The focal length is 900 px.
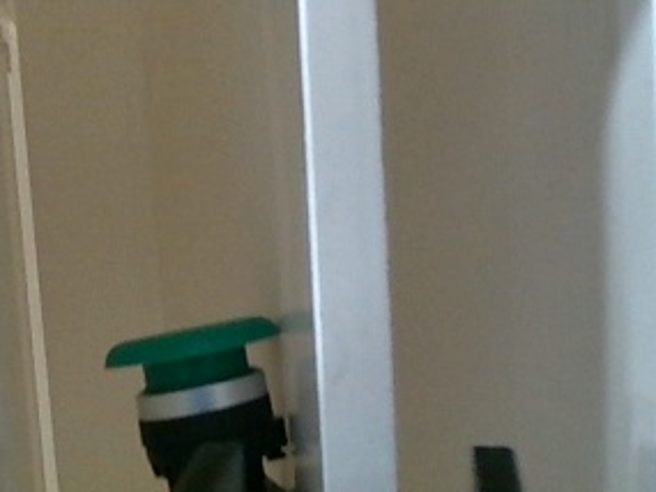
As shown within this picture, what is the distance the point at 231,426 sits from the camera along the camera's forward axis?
18.7 centimetres

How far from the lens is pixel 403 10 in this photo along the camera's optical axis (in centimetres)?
27.2

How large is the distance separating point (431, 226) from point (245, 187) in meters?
0.065

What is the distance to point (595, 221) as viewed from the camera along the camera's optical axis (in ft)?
0.604

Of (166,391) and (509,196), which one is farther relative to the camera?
(509,196)

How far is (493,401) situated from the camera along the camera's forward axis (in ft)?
0.793

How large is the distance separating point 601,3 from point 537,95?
35 millimetres

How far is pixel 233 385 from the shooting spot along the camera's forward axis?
188 mm

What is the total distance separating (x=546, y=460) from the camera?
0.712 feet

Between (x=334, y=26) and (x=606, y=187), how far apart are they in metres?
0.074

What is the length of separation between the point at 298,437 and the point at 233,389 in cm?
1.8

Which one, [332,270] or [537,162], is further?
[537,162]

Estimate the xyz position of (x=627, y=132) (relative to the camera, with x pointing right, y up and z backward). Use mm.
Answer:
(58, 22, -168)

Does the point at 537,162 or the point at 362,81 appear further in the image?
the point at 537,162

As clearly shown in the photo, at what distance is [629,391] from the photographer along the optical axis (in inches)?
6.97

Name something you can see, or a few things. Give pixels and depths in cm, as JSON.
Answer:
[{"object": "green-capped button", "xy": [196, 357], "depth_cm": 18.8}]

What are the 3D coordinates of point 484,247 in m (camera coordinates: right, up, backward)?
(0.042, 0.000, -0.239)

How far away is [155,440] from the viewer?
18.8 cm
